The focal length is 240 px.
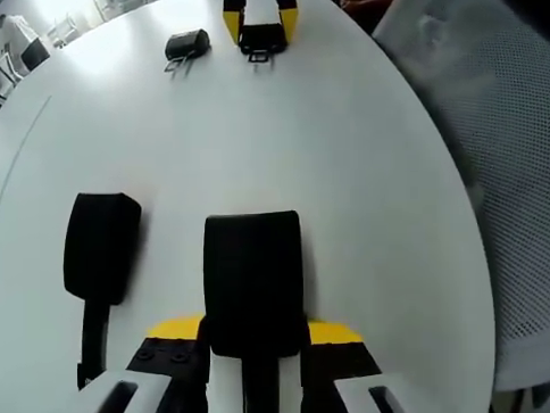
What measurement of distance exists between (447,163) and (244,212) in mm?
182

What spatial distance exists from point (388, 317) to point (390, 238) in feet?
0.174

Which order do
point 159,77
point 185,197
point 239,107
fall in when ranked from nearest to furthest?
point 185,197, point 239,107, point 159,77

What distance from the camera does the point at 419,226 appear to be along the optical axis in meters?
0.153

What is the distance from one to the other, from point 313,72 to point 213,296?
8.98 inches

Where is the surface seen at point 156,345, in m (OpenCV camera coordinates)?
(-0.043, 0.053, 0.072)

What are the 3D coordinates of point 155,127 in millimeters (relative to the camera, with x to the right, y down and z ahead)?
(-111, -74, 197)

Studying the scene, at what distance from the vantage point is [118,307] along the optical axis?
0.433ft

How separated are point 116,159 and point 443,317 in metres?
0.298

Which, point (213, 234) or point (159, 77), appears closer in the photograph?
point (213, 234)

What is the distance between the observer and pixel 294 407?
108 millimetres

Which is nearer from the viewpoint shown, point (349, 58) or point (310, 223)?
point (310, 223)

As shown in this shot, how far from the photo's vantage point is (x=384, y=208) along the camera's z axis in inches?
6.26

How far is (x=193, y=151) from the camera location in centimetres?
18.2

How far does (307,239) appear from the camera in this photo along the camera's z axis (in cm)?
15.2

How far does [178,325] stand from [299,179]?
12.3 cm

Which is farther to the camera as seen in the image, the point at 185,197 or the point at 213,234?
the point at 185,197

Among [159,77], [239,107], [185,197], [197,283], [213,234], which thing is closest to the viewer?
[213,234]

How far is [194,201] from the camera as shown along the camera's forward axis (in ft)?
0.539

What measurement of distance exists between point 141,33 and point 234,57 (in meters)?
0.260

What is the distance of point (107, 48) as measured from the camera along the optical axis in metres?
0.308

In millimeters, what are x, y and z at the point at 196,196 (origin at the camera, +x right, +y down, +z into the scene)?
(-56, -7, 166)

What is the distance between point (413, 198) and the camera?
0.162 meters
